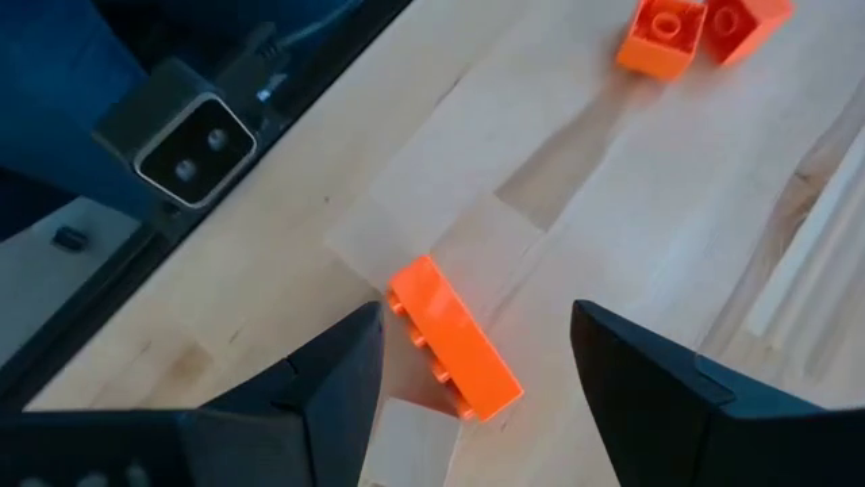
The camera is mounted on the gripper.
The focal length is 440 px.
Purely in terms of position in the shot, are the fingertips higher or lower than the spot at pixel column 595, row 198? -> Lower
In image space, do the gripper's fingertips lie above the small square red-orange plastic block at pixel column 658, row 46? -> No
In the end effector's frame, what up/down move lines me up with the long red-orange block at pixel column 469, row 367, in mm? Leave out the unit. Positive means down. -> 42
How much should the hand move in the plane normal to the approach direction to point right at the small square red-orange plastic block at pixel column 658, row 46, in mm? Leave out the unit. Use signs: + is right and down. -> [93, -71]
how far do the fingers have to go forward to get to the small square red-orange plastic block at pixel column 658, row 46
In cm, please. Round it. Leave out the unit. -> 13
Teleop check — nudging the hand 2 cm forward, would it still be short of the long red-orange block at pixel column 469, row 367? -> Yes
